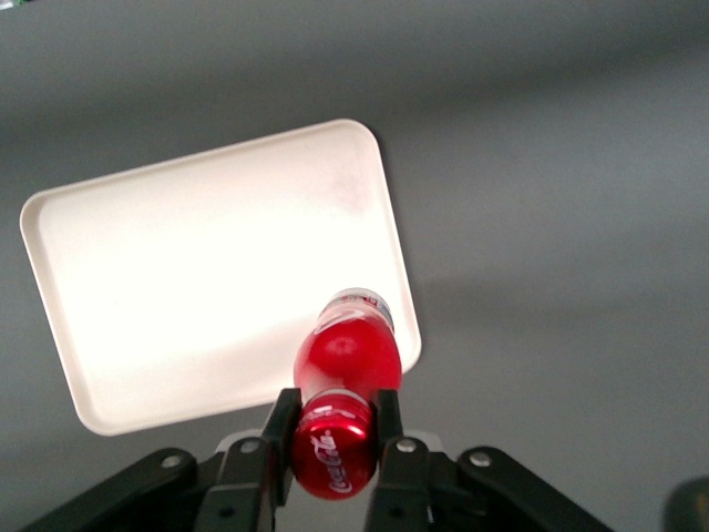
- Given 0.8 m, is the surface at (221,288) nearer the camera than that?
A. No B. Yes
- B
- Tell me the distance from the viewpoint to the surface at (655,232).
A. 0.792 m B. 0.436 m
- B
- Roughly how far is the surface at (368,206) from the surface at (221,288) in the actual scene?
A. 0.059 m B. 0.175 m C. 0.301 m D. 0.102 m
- B
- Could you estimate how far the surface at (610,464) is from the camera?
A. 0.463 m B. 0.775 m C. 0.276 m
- A
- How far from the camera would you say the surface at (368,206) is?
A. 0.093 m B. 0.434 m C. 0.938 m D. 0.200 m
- B
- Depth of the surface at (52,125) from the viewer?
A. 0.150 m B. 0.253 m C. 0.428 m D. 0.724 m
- C
